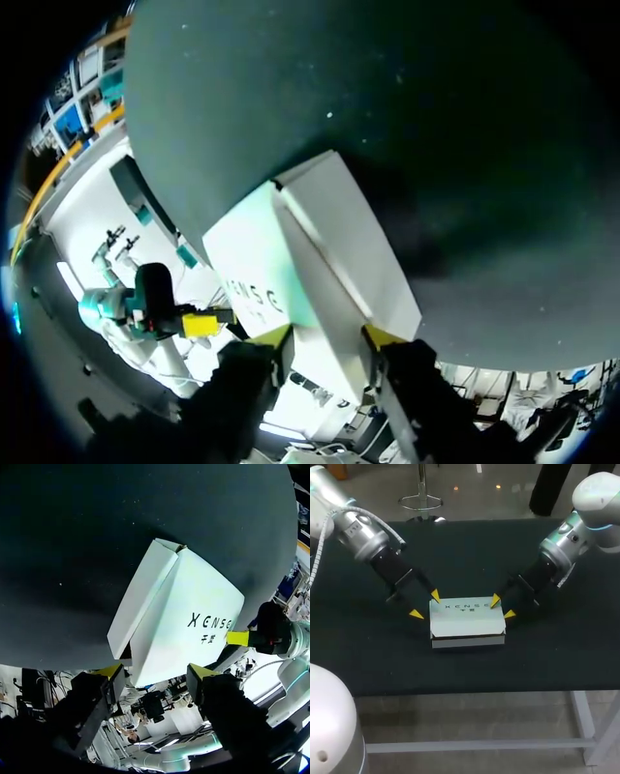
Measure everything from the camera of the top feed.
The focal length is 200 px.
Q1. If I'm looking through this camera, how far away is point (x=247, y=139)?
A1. 11.3cm

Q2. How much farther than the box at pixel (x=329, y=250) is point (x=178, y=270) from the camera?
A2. 234.0cm

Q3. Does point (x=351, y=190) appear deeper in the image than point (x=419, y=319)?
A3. No

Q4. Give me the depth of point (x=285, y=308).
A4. 10.5cm

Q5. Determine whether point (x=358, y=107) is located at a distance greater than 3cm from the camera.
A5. Yes

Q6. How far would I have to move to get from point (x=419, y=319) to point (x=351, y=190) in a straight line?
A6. 11.3cm

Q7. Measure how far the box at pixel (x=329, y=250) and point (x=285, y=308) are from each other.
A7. 4.3cm

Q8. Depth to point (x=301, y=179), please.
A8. 7.7cm

